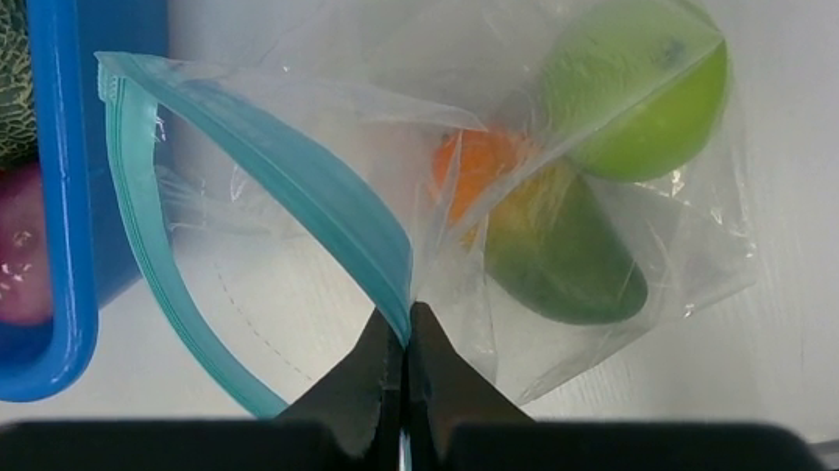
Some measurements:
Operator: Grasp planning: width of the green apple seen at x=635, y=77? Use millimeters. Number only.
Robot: 88
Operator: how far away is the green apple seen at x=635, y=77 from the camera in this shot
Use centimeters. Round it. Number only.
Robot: 28
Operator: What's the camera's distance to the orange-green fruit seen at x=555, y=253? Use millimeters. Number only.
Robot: 301
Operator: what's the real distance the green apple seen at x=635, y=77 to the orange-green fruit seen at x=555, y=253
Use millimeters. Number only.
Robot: 91
